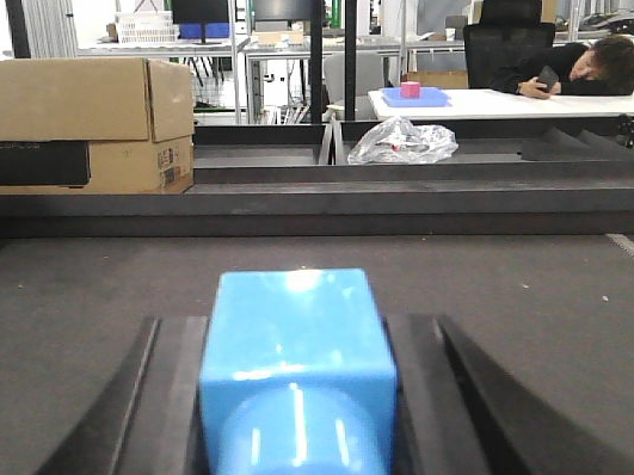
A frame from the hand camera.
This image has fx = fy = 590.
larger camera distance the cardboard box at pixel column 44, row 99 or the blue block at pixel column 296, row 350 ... the cardboard box
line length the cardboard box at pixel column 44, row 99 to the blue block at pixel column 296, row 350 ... 949 mm
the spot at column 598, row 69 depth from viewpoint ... 2243 mm
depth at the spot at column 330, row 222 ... 948 mm
